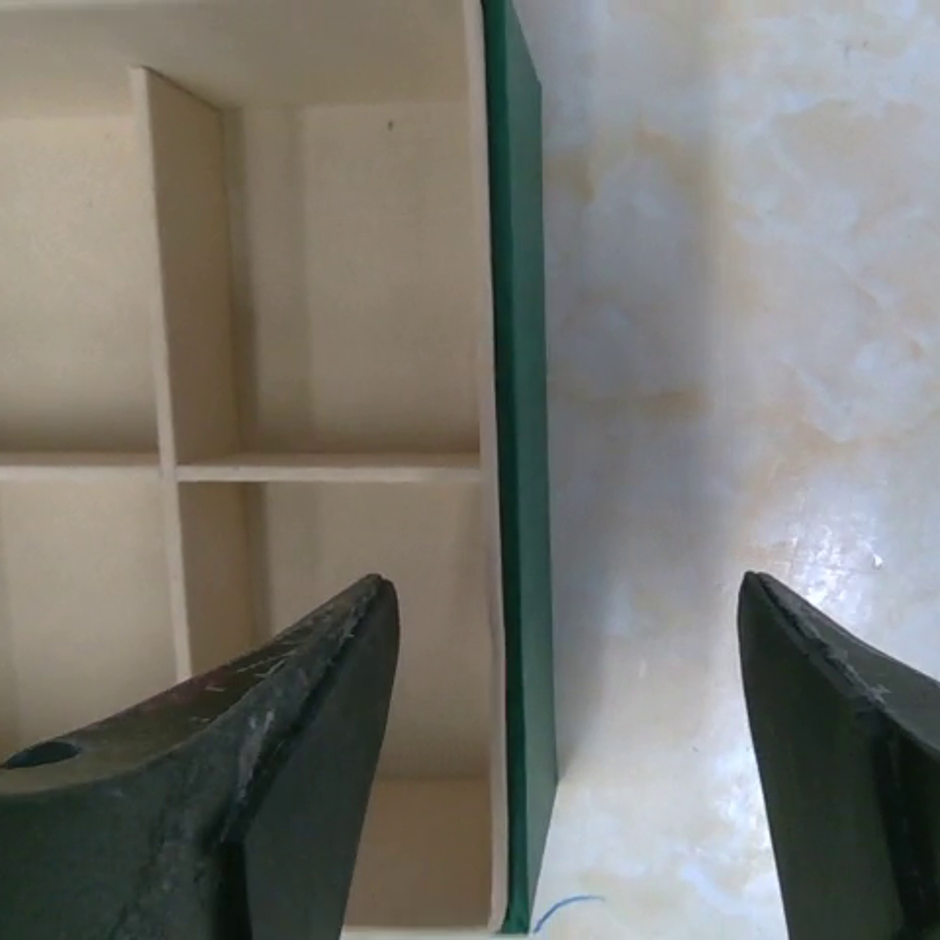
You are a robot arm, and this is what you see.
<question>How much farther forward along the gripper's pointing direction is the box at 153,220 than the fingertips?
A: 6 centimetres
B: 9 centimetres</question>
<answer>A: 6 centimetres</answer>
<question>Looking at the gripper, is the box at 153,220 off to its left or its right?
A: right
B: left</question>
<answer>B: left</answer>
